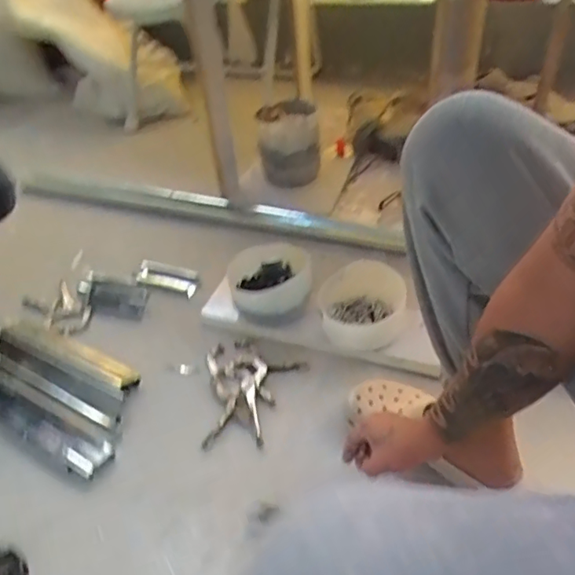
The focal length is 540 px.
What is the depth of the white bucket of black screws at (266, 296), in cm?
101.2
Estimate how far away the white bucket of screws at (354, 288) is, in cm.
93.4
